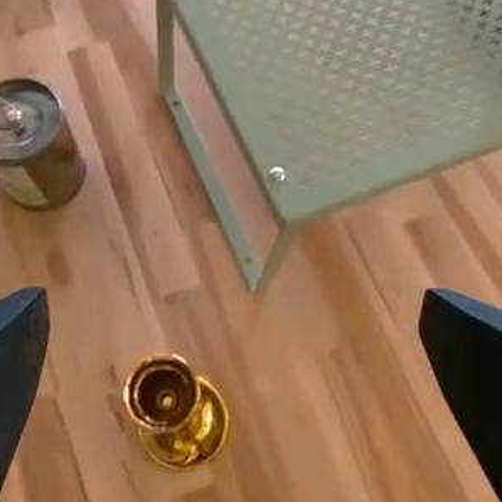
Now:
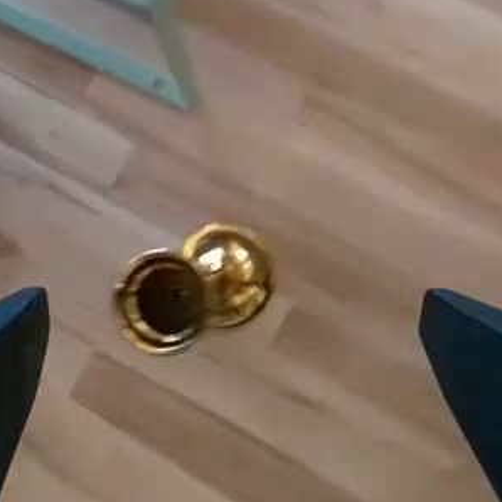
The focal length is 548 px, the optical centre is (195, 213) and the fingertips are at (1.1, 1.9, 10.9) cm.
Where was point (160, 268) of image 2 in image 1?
[177, 374]
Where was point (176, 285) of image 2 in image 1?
[171, 392]
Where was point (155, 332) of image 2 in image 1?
[144, 404]
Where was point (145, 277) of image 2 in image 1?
[164, 370]
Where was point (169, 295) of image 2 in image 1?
[159, 393]
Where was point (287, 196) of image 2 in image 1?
[271, 404]
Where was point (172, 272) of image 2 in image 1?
[181, 383]
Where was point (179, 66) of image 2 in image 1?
[272, 264]
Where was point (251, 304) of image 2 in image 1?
[184, 456]
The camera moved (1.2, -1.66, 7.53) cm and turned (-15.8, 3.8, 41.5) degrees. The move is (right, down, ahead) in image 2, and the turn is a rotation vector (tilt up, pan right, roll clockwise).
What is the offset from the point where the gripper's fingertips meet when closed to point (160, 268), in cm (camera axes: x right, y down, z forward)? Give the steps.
Same point in image 1: (177, 374)
Lens distortion: small
Without the rotation = (177, 374) rotated by (15.8, -3.8, -41.5) degrees = (200, 216)
Parallax in y = 216 − 268 = -52 px
Pixels from centre = 216 − 213 = 3 px
Depth = (focal length × move down − pixels from centre × move ahead) / parallax = (548 × (-1.66) − 3 × 7.53) / (-52) = (-909.68 − 22.59) / (-52) = -932.27 / (-52) = 17.9 cm
Right of the camera = (x − centre x) × depth / focal length = (160 − 195) × 17.9 / 548 = -1.1 cm
Down from the camera = (y − centre y) × depth / focal length = (268 − 213) × 17.9 / 548 = 1.8 cm
Offset = (right, down, depth) − fingertips = (-1.1, 1.8, 17.9) − (1.1, 1.9, 10.9) = (-2.2, -0.1, 7.0) cm
Between the fingers? no
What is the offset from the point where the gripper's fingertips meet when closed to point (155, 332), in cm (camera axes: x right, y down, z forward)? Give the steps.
Same point in image 1: (144, 404)
Lens distortion: small
Without the rotation = (144, 404) rotated by (15.8, -3.8, -41.5) degrees = (195, 257)
Parallax in y = 257 − 332 = -75 px
Pixels from centre = 257 − 213 = 44 px
Depth = (focal length × move down − pixels from centre × move ahead) / parallax = (548 × (-1.66) − 44 × 7.53) / (-75) = (-909.68 − 331.32) / (-75) = -1241 / (-75) = 16.5 cm
Right of the camera = (x − centre x) × depth / focal length = (155 − 195) × 16.5 / 548 = -1.2 cm
Down from the camera = (y − centre y) × depth / focal length = (332 − 213) × 16.5 / 548 = 3.6 cm
Offset = (right, down, depth) − fingertips = (-1.2, 3.6, 16.5) − (1.1, 1.9, 10.9) = (-2.3, 1.7, 5.6) cm
Between the fingers? no
